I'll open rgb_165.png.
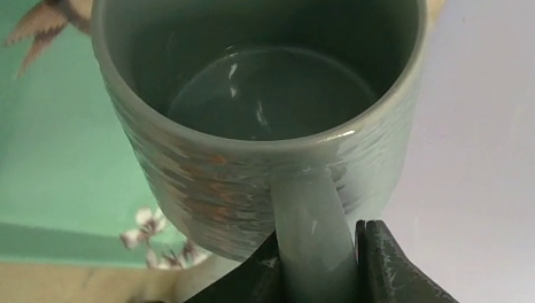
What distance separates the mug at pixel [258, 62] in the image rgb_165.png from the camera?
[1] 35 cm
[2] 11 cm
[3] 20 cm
3
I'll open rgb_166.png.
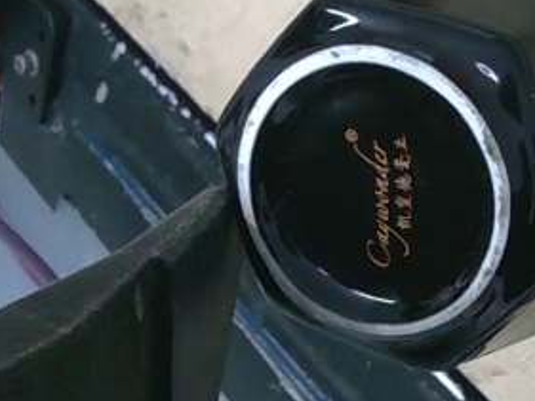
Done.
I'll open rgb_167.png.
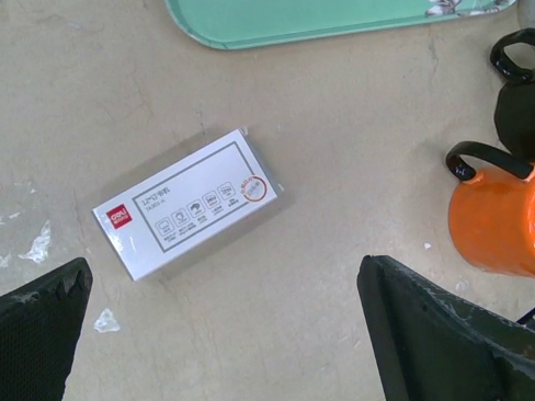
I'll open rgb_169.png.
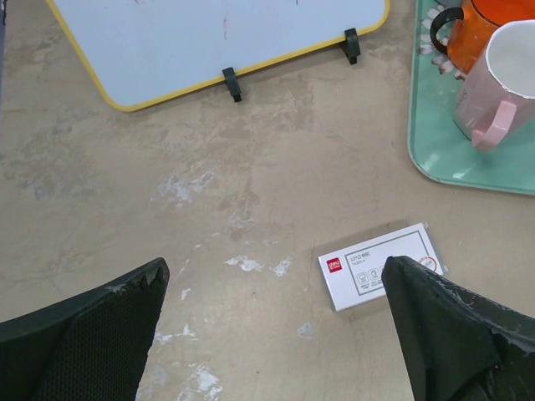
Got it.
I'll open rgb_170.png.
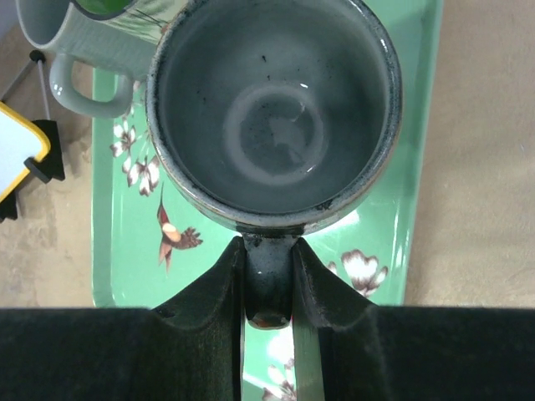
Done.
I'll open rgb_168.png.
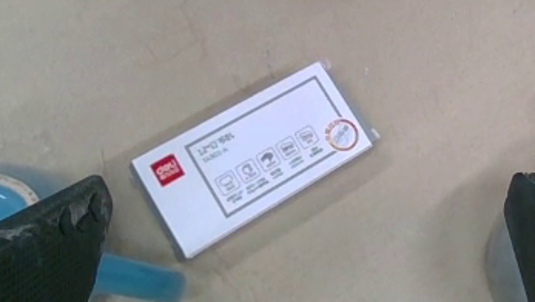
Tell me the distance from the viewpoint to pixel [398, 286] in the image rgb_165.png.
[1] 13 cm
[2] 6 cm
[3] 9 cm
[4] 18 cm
3
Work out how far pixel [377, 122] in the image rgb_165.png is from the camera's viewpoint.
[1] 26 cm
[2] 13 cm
2
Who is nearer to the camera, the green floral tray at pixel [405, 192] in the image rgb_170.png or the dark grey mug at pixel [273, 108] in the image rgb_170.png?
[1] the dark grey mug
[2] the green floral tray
1
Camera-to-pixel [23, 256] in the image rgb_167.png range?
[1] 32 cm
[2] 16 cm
1
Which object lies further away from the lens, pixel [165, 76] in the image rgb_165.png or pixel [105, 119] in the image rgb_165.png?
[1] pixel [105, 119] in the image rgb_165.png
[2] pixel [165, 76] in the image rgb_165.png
1
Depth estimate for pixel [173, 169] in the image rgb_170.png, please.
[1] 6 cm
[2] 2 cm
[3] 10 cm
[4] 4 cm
3
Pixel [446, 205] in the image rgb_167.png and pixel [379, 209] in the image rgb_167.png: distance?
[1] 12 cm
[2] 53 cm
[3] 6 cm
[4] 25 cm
3
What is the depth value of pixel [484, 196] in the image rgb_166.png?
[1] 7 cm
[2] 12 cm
2
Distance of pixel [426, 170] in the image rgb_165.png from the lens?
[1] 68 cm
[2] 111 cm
1
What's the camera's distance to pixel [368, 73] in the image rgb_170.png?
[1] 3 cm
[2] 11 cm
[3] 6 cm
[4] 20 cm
2
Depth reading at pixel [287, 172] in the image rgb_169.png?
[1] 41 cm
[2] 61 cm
1
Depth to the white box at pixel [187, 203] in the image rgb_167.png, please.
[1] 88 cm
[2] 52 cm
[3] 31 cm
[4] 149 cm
3
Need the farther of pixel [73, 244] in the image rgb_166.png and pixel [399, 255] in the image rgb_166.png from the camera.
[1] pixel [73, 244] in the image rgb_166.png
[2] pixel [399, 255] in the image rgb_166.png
1
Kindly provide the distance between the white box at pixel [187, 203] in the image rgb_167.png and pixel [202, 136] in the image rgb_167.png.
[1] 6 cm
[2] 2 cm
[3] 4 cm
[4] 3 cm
1
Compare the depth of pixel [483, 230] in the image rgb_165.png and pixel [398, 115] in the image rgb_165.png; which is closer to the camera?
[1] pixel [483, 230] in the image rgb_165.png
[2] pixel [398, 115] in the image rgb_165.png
2
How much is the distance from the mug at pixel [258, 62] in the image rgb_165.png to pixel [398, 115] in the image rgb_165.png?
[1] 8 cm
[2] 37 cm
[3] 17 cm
1
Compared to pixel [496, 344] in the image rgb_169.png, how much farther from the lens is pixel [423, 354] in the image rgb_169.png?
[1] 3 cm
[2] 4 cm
2
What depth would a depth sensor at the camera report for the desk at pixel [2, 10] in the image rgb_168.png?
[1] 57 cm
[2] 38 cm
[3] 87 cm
2
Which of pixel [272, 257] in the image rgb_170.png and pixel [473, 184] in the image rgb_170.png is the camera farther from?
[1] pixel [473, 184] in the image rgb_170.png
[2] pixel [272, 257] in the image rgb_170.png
1
